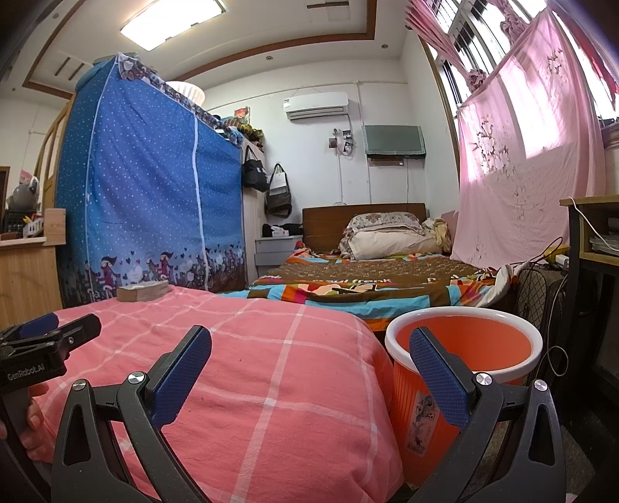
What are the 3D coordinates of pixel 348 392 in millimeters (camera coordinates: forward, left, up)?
(211, -42, -136)

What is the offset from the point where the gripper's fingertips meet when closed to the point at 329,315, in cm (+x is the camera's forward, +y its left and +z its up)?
(28.3, -4.0, -6.4)

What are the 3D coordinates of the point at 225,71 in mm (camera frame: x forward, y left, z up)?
(2554, 1199, 2747)

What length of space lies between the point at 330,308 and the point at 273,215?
222.0cm

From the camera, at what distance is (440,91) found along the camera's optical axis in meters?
1.497

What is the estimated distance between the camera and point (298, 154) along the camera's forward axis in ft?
8.910

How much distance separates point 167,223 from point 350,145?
2.274 m

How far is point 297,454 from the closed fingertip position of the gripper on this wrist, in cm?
11.0

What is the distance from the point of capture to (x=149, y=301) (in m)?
0.471

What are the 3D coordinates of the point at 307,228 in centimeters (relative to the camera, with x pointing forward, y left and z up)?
(265.8, -0.6, 33.0)

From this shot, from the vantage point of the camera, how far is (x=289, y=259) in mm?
2080

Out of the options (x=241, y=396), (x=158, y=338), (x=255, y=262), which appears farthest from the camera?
(x=255, y=262)

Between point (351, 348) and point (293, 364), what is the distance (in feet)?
0.329

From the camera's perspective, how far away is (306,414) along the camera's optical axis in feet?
0.566

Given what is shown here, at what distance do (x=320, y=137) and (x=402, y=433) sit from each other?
9.659ft

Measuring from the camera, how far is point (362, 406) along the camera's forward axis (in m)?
0.200

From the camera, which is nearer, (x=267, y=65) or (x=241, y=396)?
(x=241, y=396)

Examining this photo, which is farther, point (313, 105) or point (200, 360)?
point (313, 105)

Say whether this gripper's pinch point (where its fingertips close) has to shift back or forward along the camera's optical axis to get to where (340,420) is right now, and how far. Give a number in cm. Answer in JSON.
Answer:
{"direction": "forward", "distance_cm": 4.3}

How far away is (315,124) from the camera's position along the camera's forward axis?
2.631m

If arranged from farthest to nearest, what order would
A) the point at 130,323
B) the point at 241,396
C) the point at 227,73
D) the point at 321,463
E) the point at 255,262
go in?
the point at 227,73 > the point at 255,262 > the point at 130,323 > the point at 241,396 > the point at 321,463

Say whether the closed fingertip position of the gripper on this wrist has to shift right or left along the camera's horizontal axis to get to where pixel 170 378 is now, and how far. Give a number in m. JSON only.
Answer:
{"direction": "left", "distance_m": 0.051}

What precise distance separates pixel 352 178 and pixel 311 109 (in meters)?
1.010

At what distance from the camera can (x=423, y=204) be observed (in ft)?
8.094

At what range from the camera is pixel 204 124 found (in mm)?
1400

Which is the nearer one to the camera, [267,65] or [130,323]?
[130,323]

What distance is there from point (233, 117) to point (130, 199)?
8.518 feet
